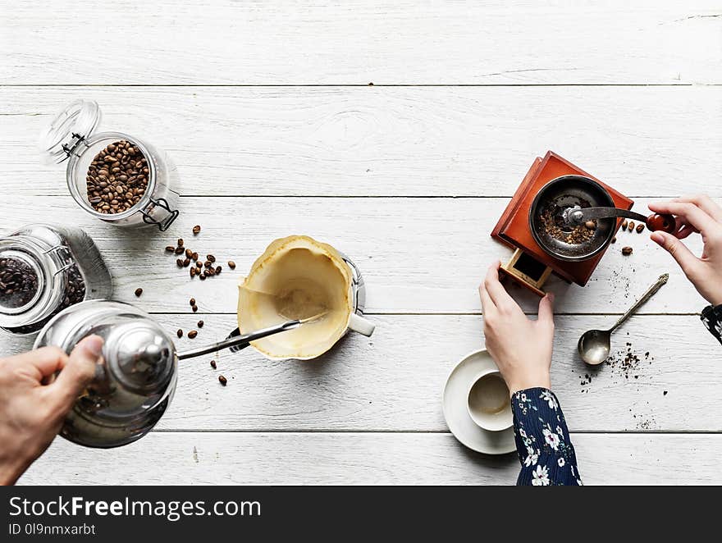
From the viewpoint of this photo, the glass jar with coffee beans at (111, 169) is 1.150 m away.
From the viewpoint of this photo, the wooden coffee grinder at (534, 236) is 1.099 m away.
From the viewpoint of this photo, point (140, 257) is 1.193 m away.
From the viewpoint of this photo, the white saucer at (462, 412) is 1.166 m away.
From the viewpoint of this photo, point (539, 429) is 1.091 m away.
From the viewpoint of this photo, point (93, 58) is 1.209 m away.
